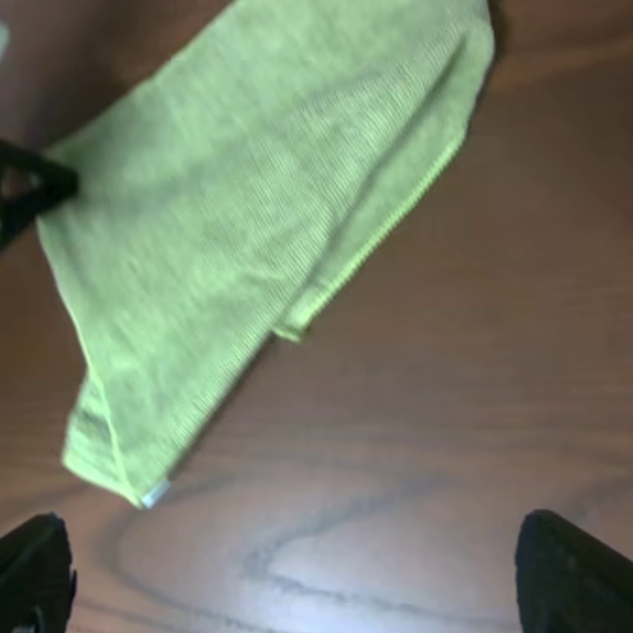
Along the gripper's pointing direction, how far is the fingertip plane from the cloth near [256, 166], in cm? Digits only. 26.6
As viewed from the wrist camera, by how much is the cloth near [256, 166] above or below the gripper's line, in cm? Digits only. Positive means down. -1.7
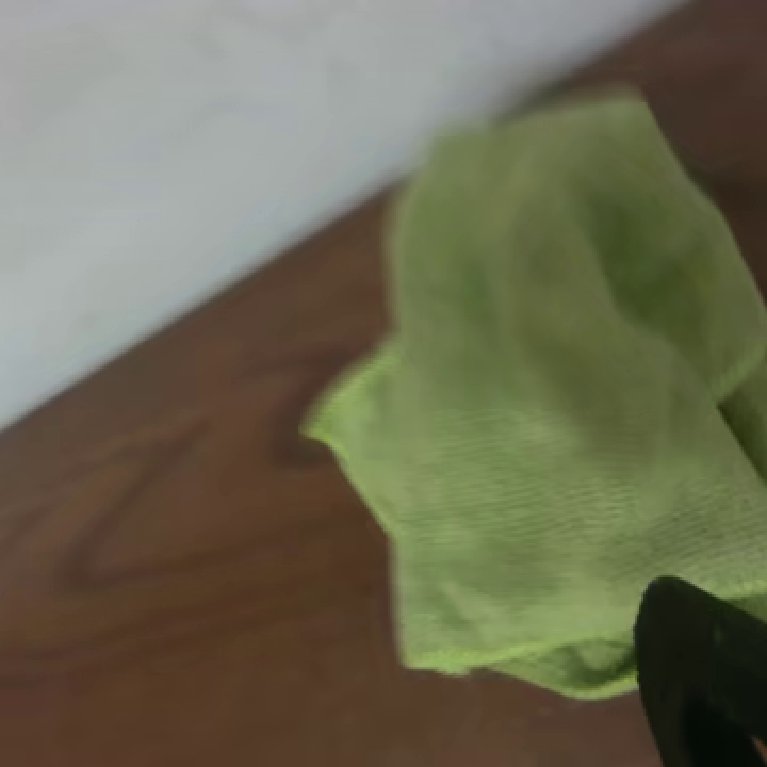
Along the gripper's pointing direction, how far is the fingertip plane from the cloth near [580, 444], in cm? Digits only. 7.9
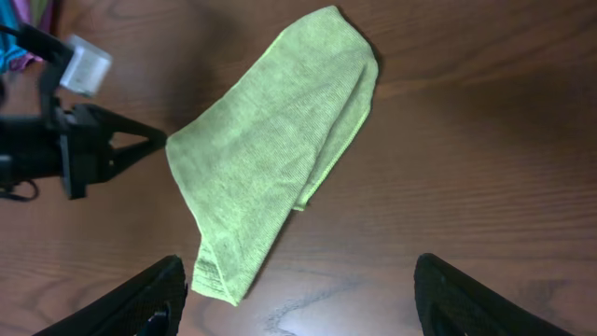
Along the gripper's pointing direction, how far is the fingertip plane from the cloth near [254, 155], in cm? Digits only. 24.5
